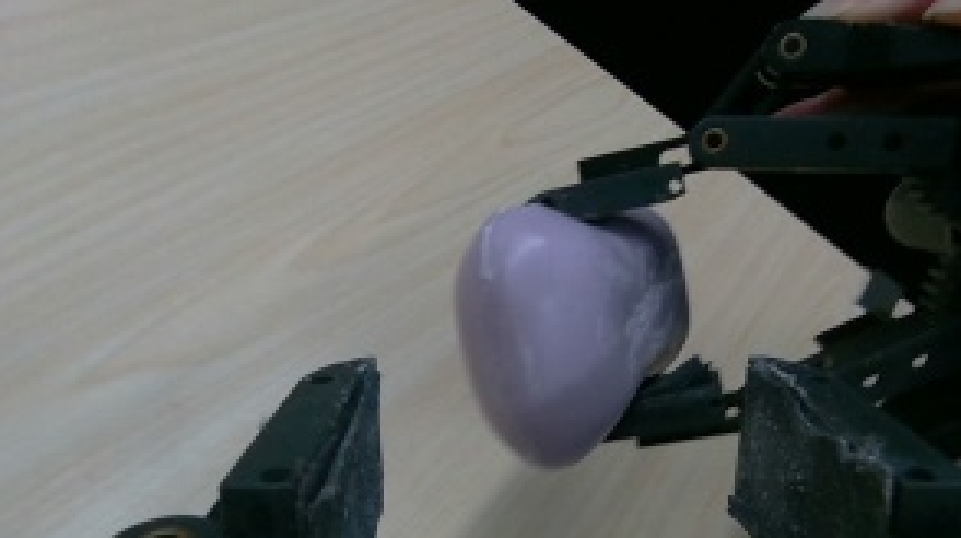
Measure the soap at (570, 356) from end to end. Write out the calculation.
True size ≈ 4.8 cm
Edges: (570, 218), (570, 460)
Size in the image = 460 − 218 = 242 px
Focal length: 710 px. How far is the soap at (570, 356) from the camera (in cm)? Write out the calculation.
Distance from the camera = focal length × true size ÷ size in the image = 710 × 4.8 ÷ 242 = 14.1 cm
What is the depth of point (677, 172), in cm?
14.9
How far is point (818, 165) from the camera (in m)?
0.14
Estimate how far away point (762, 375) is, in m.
0.09
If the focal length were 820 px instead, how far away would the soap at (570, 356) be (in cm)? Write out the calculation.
Distance from the camera = focal length × true size ÷ size in the image = 820 × 4.8 ÷ 242 = 16.3 cm
